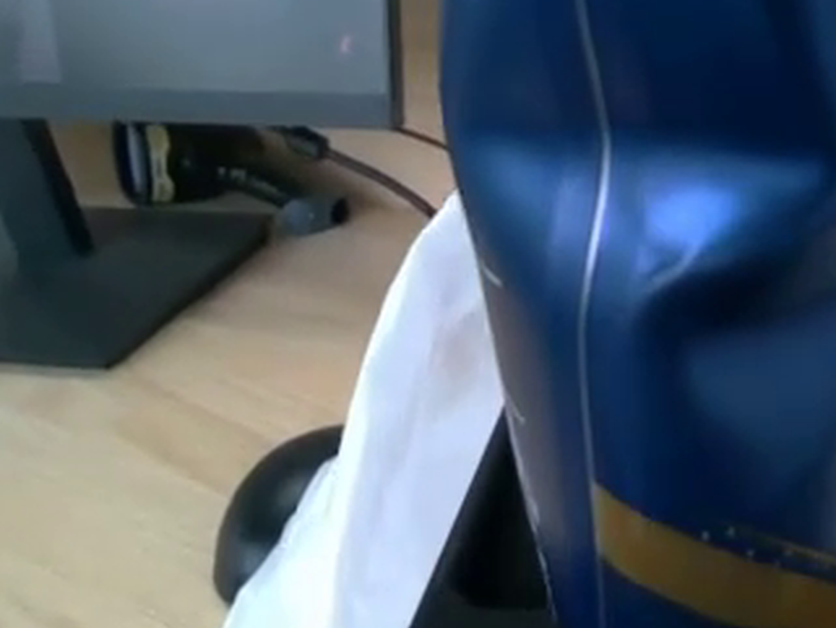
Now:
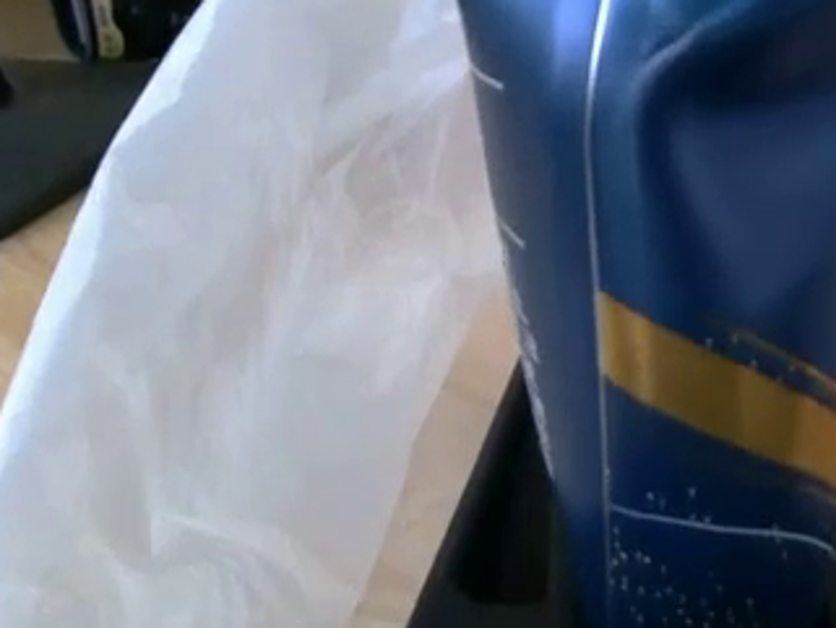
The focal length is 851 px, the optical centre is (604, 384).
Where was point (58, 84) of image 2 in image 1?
[131, 232]
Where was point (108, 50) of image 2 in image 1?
[160, 196]
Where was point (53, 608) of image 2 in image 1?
[365, 603]
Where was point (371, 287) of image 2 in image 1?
[471, 420]
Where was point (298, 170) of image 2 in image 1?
[444, 357]
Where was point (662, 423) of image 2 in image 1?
on the gripper
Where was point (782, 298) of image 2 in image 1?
on the gripper
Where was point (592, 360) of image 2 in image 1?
on the gripper
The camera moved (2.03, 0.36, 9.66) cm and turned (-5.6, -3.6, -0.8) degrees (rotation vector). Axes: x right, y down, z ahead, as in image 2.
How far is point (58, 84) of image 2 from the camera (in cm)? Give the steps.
In image 1: (131, 232)
Lens distortion: small
With the camera's turn undone = (131, 232) rotated by (5.6, 3.6, 0.8) degrees = (192, 145)
Parallax in x = 192 - 58 = 134 px
Pixels from centre = 192 - 604 = -412 px
Depth = (focal length · move right - pixels from centre · move ahead) / parallax = (851 · 2.03 - (-412) · 9.66) / 134 = (1727.53 - (-3979.92)) / 134 = 5707.45 / 134 = 42.6 cm
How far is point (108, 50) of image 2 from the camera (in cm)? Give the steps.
In image 1: (160, 196)
Lens distortion: small
With the camera's turn undone = (160, 196) rotated by (5.6, 3.6, 0.8) degrees = (218, 108)
Parallax in x = 218 - 108 = 110 px
Pixels from centre = 218 - 604 = -386 px
Depth = (focal length · move right - pixels from centre · move ahead) / parallax = (851 · 2.03 - (-386) · 9.66) / 110 = (1727.53 - (-3728.76)) / 110 = 5456.29 / 110 = 49.6 cm
